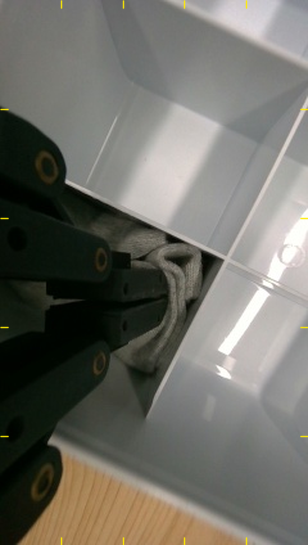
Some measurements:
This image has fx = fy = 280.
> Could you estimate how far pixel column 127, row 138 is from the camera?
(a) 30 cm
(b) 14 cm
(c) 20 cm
b
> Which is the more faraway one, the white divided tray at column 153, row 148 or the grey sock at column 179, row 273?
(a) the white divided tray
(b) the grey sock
a
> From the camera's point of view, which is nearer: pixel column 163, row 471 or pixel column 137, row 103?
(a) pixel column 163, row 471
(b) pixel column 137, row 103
a
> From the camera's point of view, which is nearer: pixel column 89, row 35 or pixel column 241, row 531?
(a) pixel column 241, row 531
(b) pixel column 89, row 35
a
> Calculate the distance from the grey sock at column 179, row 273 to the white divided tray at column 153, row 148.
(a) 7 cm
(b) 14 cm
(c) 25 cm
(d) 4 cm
a
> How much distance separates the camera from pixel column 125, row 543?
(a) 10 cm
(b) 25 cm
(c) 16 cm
c
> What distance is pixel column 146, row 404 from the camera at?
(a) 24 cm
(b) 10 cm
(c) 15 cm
b
